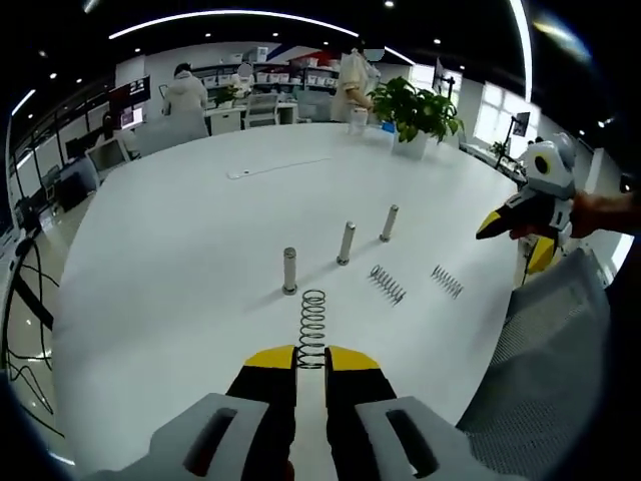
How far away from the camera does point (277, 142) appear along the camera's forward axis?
703 mm

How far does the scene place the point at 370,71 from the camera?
1121 mm

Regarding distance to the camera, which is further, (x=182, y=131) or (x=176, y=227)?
(x=182, y=131)

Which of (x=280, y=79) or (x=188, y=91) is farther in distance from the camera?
(x=280, y=79)

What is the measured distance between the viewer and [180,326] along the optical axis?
183 mm

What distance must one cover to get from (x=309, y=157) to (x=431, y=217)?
37.7cm

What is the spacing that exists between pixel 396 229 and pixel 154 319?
375 mm

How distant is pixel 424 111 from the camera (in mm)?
566

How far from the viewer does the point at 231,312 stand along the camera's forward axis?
0.206m

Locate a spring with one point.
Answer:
(311, 321)

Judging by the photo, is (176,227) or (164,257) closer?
(164,257)

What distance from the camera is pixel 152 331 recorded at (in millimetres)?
170

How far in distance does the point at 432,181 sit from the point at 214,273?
624 mm

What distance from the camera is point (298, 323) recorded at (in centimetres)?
20.5

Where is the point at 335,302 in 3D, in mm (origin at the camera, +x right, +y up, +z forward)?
(22, -57, 227)

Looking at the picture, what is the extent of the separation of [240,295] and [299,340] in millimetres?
88

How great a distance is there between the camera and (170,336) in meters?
0.172

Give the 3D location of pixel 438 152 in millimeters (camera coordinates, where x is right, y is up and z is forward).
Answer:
(707, 560, 977)
